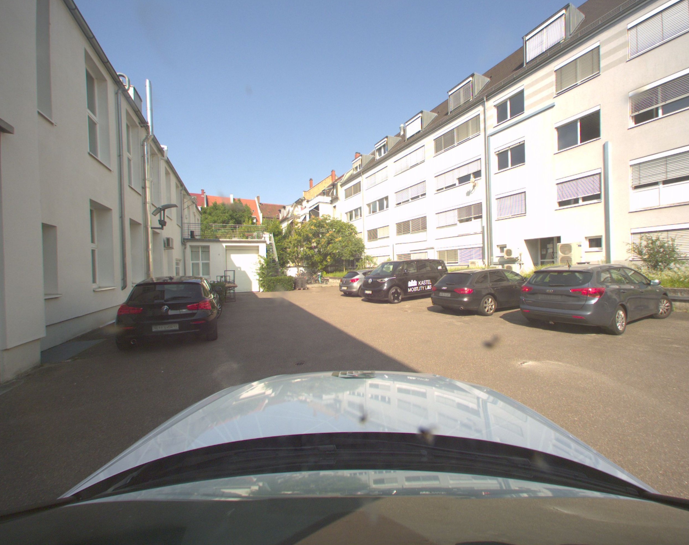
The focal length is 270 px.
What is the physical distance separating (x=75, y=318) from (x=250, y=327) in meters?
3.87

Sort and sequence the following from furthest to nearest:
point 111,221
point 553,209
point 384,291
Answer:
point 553,209
point 384,291
point 111,221

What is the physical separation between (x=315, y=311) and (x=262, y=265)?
39.1 feet

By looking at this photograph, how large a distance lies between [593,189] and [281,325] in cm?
1630

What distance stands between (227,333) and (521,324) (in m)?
7.44

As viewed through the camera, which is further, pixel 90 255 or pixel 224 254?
pixel 224 254

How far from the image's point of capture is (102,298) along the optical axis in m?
7.68

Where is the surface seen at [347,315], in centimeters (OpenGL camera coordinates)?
(12, -139, -870)

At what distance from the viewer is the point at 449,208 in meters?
20.8

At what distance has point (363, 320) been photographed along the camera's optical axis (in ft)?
25.8

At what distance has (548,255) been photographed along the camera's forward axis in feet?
57.1

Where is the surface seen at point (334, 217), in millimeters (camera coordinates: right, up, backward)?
(-1155, 6298, -31130)

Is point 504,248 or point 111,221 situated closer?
point 111,221

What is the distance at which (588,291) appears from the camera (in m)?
5.42

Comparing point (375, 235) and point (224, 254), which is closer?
point (224, 254)

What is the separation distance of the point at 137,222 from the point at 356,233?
74.9 ft

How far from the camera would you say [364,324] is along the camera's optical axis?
740cm

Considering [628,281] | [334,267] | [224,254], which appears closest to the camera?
[628,281]

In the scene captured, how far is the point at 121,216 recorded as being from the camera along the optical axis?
8935mm

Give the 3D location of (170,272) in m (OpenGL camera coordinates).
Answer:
(-10.36, -0.02, -16.23)

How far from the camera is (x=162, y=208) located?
11978mm

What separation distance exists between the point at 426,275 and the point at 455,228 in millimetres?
10009

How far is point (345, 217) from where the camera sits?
35.9 meters
